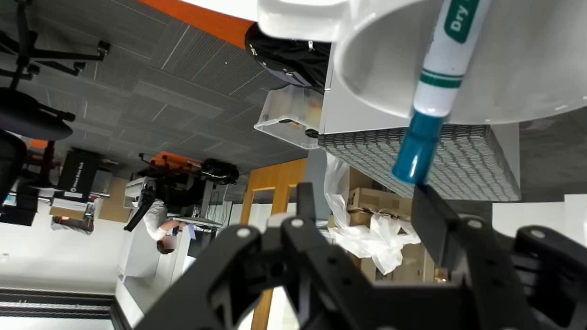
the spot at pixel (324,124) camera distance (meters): 1.09
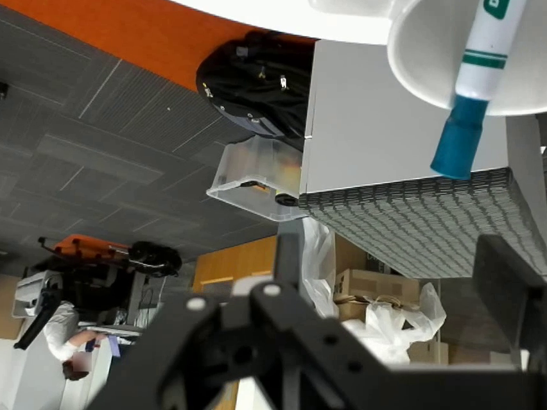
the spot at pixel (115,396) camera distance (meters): 0.09
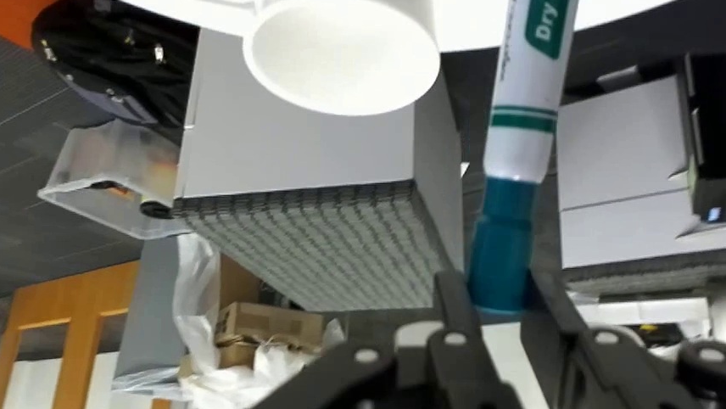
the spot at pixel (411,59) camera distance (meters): 0.32
